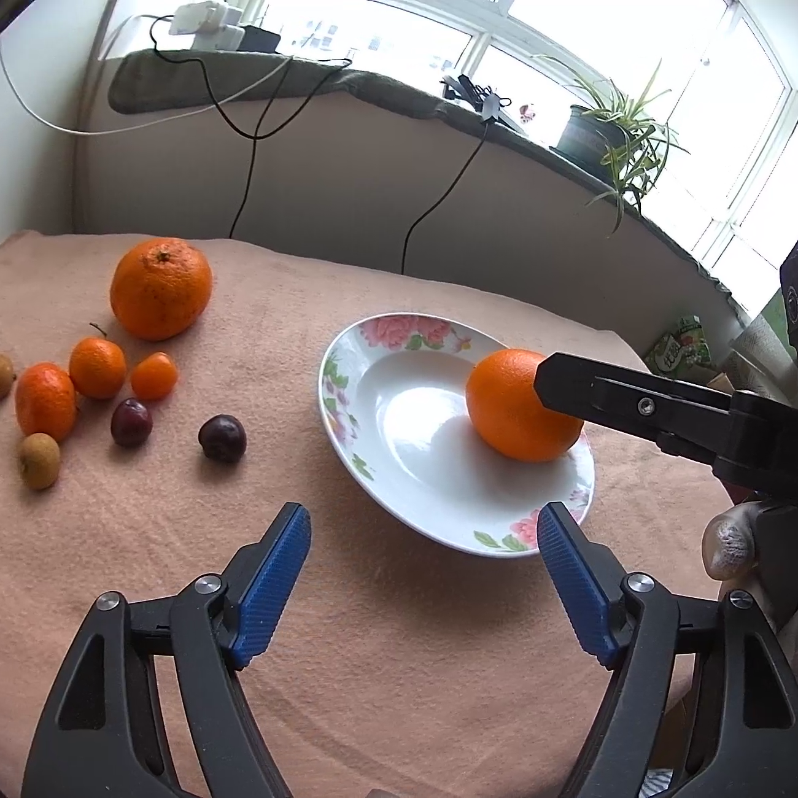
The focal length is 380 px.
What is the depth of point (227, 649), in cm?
5.6
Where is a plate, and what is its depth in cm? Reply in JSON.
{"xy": [395, 372], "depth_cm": 24.5}
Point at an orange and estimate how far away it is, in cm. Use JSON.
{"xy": [508, 414], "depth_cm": 20.7}
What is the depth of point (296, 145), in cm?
34.5
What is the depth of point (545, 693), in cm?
14.0
